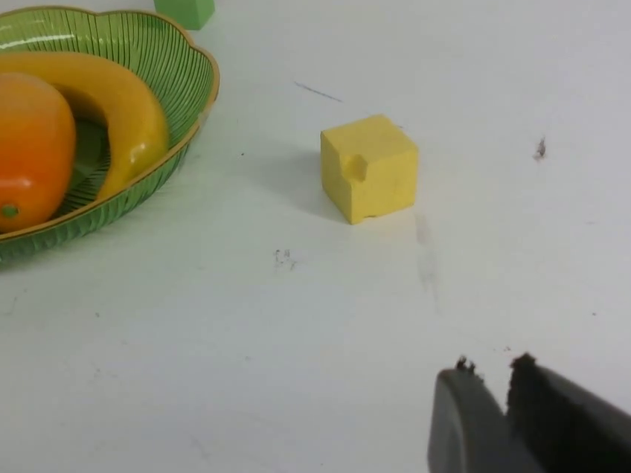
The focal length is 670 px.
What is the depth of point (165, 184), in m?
0.369
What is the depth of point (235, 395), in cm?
26.1
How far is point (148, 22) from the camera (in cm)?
43.5
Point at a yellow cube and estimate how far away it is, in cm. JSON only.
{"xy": [369, 168], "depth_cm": 30.7}
